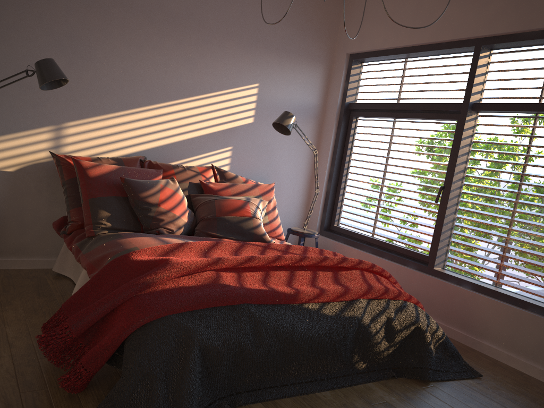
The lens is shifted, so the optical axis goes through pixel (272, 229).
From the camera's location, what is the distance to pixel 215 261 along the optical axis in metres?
2.46

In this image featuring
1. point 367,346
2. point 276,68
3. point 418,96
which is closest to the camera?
point 367,346

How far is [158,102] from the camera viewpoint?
13.5 feet

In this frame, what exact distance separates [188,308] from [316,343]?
0.73m

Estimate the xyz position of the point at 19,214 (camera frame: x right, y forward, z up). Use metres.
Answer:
(-2.00, 3.73, 0.12)

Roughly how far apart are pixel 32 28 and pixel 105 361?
271 centimetres

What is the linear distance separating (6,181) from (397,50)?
140 inches

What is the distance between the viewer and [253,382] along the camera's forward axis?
2376 mm

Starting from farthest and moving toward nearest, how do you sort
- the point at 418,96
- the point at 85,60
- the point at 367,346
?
the point at 418,96, the point at 85,60, the point at 367,346

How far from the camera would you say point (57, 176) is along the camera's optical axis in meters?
3.81

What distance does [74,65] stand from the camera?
12.2 ft

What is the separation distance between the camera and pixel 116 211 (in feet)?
11.1

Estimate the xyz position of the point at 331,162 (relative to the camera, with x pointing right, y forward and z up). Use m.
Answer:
(0.64, 5.10, 0.73)

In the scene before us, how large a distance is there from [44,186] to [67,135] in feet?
1.47

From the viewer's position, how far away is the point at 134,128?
406 cm

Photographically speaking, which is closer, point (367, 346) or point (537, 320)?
point (367, 346)

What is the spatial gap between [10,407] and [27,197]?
2169 millimetres

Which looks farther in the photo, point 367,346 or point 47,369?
point 367,346

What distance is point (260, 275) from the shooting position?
2.65 metres

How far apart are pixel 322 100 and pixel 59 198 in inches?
112

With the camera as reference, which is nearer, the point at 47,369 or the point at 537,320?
the point at 47,369

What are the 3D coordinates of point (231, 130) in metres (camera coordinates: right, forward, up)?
(-0.39, 4.58, 0.96)

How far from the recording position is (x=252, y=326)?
2306 millimetres
